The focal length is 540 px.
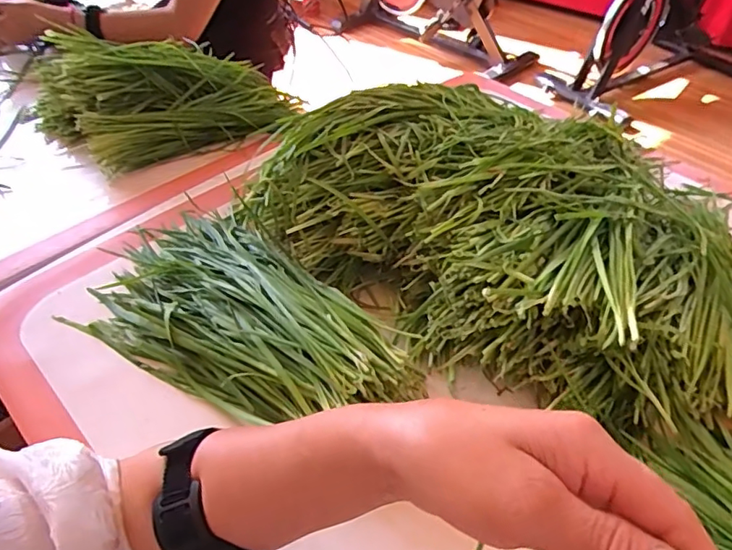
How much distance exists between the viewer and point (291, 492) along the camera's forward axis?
0.859ft

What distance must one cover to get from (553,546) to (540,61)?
8.723ft

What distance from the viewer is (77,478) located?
0.284 metres

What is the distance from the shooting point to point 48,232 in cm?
60.1

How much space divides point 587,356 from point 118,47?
2.143 ft

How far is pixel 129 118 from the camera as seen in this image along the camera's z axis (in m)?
0.670

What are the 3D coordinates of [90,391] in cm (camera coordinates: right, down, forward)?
(-23.8, 10.1, 46.5)

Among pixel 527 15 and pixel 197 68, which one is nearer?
pixel 197 68

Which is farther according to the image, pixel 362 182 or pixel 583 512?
pixel 362 182

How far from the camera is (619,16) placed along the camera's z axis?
2036mm

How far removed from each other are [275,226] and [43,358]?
241mm

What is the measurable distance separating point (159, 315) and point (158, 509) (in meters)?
0.227

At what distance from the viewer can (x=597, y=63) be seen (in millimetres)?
2193

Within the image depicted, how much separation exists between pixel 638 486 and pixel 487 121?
46.5cm

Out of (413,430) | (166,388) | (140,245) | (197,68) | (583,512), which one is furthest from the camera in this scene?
(197,68)

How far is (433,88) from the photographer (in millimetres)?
626

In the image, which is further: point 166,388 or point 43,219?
point 43,219

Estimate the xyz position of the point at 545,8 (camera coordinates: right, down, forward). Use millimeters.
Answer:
(856, -1274, 2565)

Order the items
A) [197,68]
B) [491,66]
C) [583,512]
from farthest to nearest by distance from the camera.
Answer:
1. [491,66]
2. [197,68]
3. [583,512]

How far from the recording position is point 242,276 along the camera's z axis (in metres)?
0.487

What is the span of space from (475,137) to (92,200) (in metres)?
0.446

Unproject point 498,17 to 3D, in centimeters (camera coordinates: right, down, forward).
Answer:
(64.6, -125.8, 262.4)

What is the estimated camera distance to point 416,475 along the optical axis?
0.206 metres
